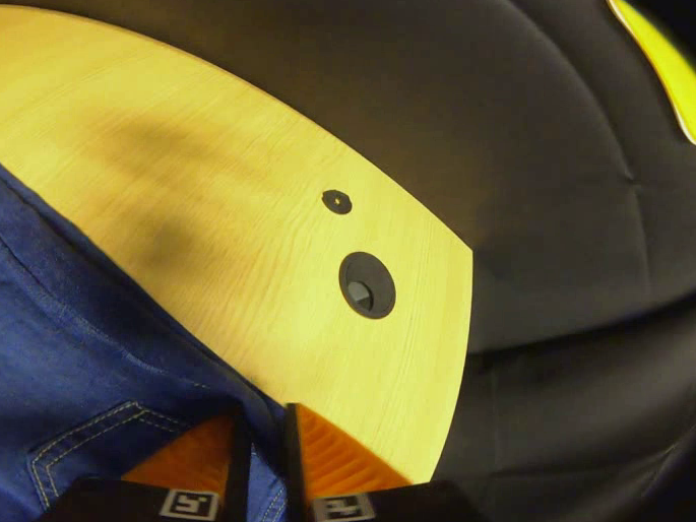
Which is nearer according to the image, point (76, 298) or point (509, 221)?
point (76, 298)

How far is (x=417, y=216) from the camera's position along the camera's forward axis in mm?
297

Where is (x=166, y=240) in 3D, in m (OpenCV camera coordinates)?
(-0.087, -0.012, 0.138)

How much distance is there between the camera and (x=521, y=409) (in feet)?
1.331

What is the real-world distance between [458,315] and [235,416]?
229 millimetres

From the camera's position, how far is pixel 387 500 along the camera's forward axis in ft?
0.205

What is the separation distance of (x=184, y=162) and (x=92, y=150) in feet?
0.181

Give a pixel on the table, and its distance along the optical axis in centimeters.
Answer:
(186, 170), 16.0 centimeters

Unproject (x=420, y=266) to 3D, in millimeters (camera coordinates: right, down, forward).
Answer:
(62, 5, 270)

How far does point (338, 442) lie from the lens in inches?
4.02

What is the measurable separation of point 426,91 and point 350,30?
7.0 centimetres

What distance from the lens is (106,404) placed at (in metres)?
0.088

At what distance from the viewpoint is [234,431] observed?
0.331 feet

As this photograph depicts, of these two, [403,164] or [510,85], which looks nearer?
[510,85]

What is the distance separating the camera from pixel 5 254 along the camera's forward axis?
0.077 metres

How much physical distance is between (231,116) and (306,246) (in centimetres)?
12.1

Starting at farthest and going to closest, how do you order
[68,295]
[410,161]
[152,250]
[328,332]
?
[410,161] > [328,332] > [152,250] > [68,295]

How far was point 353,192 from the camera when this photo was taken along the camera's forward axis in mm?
249
